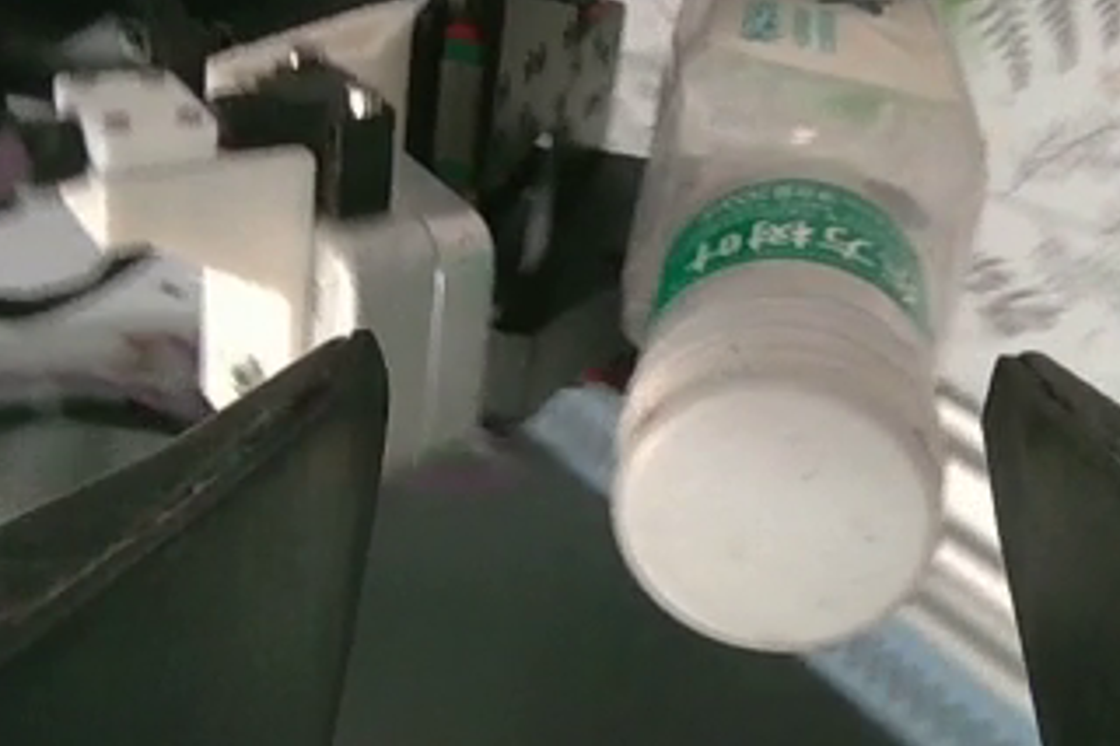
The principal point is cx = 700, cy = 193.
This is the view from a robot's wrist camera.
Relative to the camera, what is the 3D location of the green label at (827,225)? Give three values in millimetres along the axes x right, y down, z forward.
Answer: [18, 4, 194]
